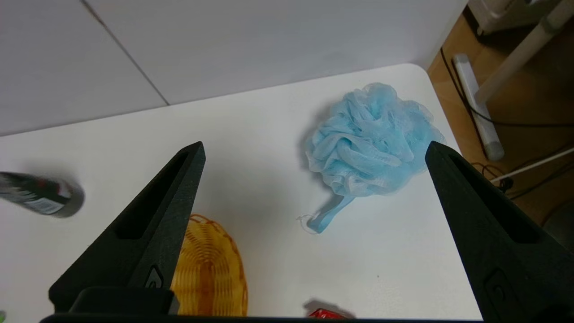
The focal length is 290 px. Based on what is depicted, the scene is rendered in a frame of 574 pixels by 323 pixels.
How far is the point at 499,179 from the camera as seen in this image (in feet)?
3.38

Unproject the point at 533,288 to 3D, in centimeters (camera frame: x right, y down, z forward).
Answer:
(5.2, 2.7, 6.2)

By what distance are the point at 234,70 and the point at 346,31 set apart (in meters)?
0.16

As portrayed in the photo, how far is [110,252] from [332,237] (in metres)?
0.32

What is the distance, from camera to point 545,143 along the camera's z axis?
107.5cm

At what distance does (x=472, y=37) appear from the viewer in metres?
1.25

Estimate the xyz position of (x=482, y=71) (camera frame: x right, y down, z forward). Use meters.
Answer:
(0.798, -0.382, 1.193)

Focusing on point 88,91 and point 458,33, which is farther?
point 458,33

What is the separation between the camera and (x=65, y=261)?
372 millimetres

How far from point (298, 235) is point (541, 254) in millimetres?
311

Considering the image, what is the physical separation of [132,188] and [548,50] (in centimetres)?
160.6

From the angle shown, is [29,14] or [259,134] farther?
[259,134]

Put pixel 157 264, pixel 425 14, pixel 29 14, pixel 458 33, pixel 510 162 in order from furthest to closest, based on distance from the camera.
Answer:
pixel 458 33 → pixel 510 162 → pixel 425 14 → pixel 29 14 → pixel 157 264

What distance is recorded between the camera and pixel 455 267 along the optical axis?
34.3 cm

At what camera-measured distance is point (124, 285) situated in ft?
0.20

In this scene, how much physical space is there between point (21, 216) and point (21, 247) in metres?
0.04

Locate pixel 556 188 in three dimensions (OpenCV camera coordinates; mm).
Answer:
(946, 90, 1020)

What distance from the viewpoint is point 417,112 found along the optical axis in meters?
0.30

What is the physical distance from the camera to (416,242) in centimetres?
35.6

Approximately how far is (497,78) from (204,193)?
1.08 meters

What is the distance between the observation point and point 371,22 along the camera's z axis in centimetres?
36.5

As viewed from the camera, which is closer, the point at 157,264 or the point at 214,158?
the point at 157,264

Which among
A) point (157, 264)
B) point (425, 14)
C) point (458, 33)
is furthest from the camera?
point (458, 33)
